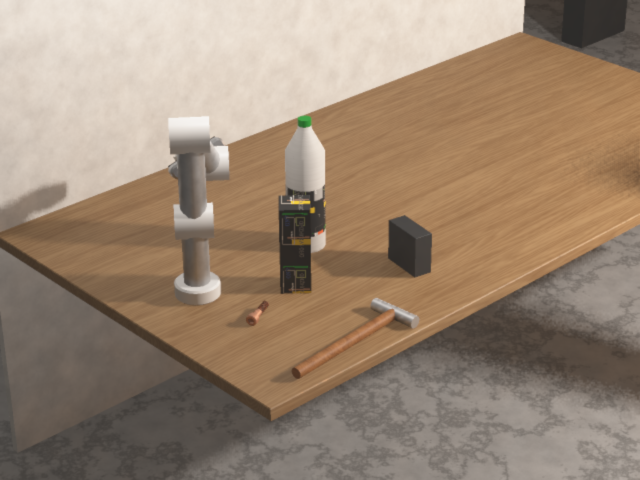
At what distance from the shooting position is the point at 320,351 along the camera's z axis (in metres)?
3.072

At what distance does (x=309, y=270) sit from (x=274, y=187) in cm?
51.4

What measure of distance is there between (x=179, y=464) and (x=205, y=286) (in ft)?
2.305

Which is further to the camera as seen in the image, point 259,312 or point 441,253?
point 441,253

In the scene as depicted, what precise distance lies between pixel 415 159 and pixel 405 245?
567 millimetres

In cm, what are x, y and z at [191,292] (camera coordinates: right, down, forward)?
(-27.0, 11.0, 326.0)

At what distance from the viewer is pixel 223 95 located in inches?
153.69

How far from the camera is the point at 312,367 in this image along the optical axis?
303.8cm

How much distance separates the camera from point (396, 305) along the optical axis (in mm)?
3271

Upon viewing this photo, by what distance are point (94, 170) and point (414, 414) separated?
40.69 inches

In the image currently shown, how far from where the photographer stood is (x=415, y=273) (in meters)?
3.366

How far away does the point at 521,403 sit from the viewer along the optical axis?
4.022 m

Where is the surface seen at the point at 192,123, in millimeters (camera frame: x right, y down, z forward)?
(-254, -232, 3090)

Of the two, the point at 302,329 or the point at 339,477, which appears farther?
the point at 339,477

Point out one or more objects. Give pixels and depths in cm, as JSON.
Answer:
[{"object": "bolt", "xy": [256, 314], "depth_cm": 320.0}, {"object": "box", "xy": [410, 246], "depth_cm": 335.1}]

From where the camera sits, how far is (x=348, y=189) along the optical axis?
374.6 centimetres

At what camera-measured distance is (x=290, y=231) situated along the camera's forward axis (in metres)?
3.243
